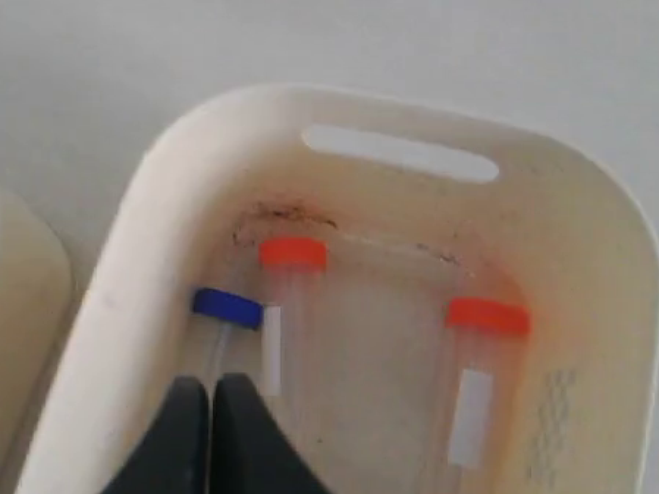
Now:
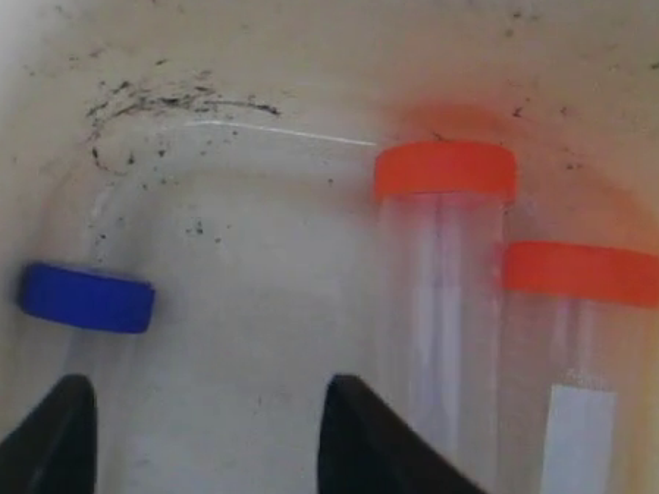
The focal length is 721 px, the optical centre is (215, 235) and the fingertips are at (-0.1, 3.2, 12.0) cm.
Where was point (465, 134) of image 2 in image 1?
[436, 243]
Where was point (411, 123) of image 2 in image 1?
[406, 237]
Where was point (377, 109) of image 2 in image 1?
[390, 229]
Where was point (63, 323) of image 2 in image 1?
[215, 317]
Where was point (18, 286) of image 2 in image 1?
[193, 300]
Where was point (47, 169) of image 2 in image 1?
[210, 242]
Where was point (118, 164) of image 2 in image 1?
[246, 242]
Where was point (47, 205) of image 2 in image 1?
[209, 260]
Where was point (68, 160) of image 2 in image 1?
[220, 238]
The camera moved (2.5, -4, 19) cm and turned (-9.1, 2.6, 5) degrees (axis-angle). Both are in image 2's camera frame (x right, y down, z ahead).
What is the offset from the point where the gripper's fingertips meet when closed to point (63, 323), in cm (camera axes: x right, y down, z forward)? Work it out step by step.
Match in image 1: (215, 317)
Lens distortion: small
Corrected for the turn = (215, 317) rotated by (9.1, -2.6, -5) degrees = (184, 203)
Parallax in x = 184 - 63 = 121 px
Pixels from centre = 184 - 215 = -31 px
Depth = (focal length · move right - pixels from centre · move ahead) / parallax = (721 · 2.5 - (-31) · 19) / 121 = (1802.5 - (-589)) / 121 = 2391.5 / 121 = 19.8 cm
Right of the camera = (x - centre x) · depth / focal length = (63 - 215) · 19.8 / 721 = -4.2 cm
Down from the camera = (y - centre y) · depth / focal length = (323 - 235) · 19.8 / 721 = 2.4 cm
From the fingertips = (right, down, depth) - fingertips = (-4.2, 2.4, 19.8) - (-0.1, 3.2, 12.0) = (-4.1, -0.8, 7.8) cm
If I closed now, would that point be between the fingertips? no
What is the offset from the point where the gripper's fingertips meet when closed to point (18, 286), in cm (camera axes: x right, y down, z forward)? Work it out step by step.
Match in image 1: (193, 300)
Lens distortion: small
Corrected for the turn = (193, 300) rotated by (9.1, -2.6, -5) degrees = (161, 188)
Parallax in x = 161 - 18 = 143 px
Pixels from centre = 161 - 215 = -54 px
Depth = (focal length · move right - pixels from centre · move ahead) / parallax = (721 · 2.5 - (-54) · 19) / 143 = (1802.5 - (-1026)) / 143 = 2828.5 / 143 = 19.8 cm
Right of the camera = (x - centre x) · depth / focal length = (18 - 215) · 19.8 / 721 = -5.4 cm
Down from the camera = (y - centre y) · depth / focal length = (286 - 235) · 19.8 / 721 = 1.4 cm
From the fingertips = (right, down, depth) - fingertips = (-5.4, 1.4, 19.8) - (-0.1, 3.2, 12.0) = (-5.3, -1.8, 7.8) cm
If I closed now, would that point be between the fingertips? no
